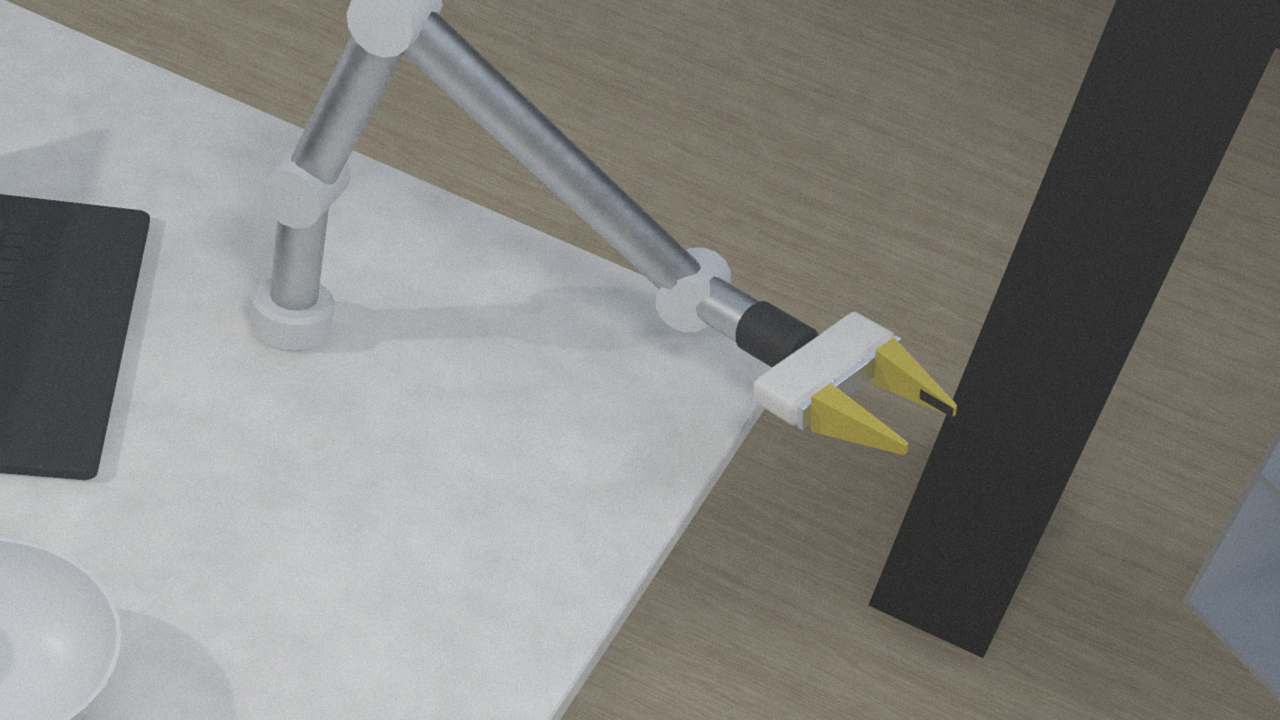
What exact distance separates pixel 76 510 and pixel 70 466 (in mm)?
37

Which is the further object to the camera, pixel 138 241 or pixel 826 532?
pixel 826 532

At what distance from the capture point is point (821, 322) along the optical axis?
2.888 m

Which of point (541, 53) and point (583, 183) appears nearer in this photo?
point (583, 183)

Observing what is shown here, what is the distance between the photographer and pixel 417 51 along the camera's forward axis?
1.336 meters

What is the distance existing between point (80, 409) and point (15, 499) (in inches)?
3.93

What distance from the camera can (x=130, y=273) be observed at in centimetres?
153.1

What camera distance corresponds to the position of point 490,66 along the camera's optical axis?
54.08 inches

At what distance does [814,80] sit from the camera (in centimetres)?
354.1

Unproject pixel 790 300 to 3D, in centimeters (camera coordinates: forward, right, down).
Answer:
(291.9, 24.7, -9.8)

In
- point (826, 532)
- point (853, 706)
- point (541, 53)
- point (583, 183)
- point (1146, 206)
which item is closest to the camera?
point (583, 183)

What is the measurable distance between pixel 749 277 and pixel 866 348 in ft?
4.917

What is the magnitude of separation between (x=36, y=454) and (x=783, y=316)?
1.969 feet

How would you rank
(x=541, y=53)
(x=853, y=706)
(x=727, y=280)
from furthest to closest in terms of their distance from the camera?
(x=541, y=53) → (x=853, y=706) → (x=727, y=280)

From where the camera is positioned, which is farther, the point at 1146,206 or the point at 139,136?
the point at 1146,206

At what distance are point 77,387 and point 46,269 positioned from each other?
6.18 inches

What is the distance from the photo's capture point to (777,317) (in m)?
1.475

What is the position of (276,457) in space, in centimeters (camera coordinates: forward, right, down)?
(140.8, -28.8, 7.7)

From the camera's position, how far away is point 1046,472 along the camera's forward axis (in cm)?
216.4

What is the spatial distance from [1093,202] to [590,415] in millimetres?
728

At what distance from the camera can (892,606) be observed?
7.773ft

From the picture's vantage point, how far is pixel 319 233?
1462 mm

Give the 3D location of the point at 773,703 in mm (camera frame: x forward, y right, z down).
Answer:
(2217, 167, 429)
